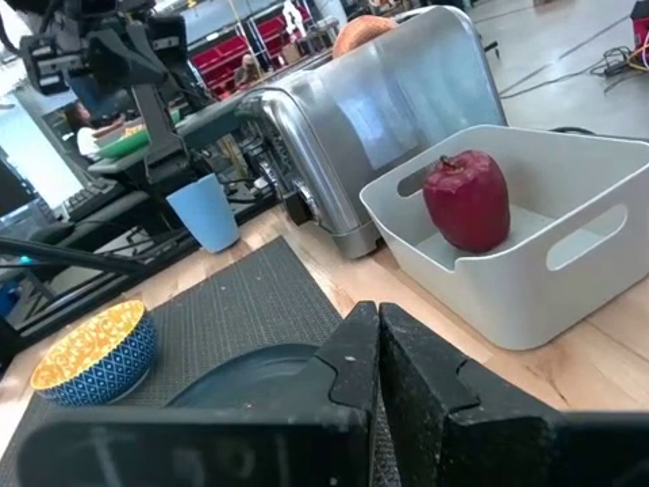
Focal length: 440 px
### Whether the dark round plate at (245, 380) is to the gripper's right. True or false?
False

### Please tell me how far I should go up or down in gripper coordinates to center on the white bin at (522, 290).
Down: 5.3 cm

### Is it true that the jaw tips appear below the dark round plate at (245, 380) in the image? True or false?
False

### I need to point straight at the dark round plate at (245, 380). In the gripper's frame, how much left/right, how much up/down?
Left: 8.3 cm, down: 16.4 cm

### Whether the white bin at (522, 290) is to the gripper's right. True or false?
True

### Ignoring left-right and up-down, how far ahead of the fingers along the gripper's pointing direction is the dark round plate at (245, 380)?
18.9 cm

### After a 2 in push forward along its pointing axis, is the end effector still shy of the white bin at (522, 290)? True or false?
True

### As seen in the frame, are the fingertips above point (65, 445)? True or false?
True

